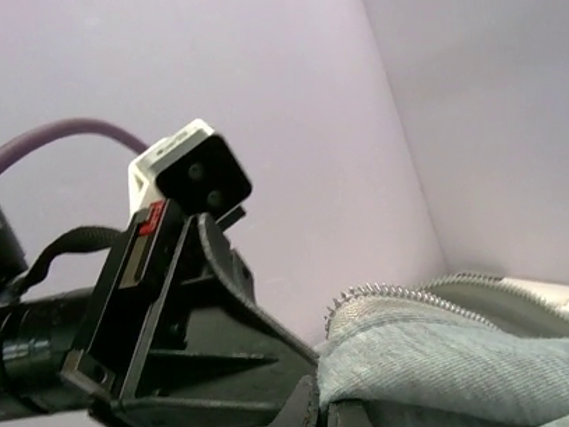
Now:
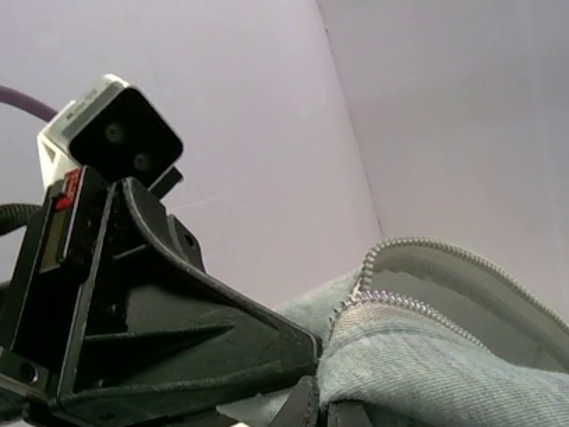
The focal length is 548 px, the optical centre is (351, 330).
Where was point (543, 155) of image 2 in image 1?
out of view
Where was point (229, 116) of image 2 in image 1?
[267, 87]
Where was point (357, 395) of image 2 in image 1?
moved
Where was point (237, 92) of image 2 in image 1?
[274, 63]
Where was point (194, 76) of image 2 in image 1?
[231, 48]
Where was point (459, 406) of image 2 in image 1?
moved
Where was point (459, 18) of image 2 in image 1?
out of view
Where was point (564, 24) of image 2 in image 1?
out of view
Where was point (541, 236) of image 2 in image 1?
out of view
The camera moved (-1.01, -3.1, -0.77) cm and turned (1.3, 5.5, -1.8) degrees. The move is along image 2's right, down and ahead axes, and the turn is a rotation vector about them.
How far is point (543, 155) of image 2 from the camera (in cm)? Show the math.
Match in image 1: out of view, so can't triangulate
Depth ≈ 67.3 cm
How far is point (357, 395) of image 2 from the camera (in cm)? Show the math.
Match in image 1: it moved, so can't triangulate
Depth ≈ 12.4 cm
